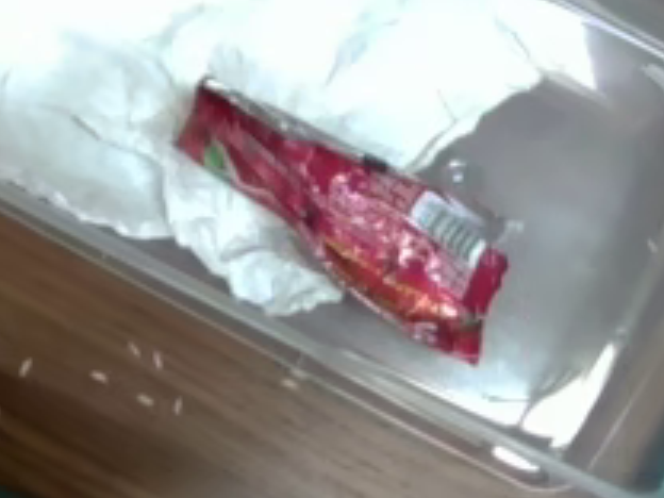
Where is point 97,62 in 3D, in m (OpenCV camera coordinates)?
(-0.087, -0.068, 0.383)

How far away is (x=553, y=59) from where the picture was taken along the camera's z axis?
423 millimetres

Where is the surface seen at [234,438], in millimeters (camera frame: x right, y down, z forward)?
(-39, 74, 398)

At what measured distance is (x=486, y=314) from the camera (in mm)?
396

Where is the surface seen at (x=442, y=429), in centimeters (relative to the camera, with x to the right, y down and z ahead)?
(4.2, 7.1, 40.8)

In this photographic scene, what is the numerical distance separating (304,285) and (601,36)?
0.15 m

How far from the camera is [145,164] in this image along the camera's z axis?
15.08 inches

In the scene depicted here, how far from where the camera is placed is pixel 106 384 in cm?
39.4

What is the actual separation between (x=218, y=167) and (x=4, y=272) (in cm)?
9.5

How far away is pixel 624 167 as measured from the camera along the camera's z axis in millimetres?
425

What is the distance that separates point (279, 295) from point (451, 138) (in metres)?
0.09

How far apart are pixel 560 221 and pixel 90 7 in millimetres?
198

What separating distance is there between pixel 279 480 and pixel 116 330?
0.09 m

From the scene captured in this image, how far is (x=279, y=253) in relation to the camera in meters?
0.39

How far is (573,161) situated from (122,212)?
0.18m

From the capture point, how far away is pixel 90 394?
39.3cm

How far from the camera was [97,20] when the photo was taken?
0.39 metres

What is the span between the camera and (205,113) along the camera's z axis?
0.37 m
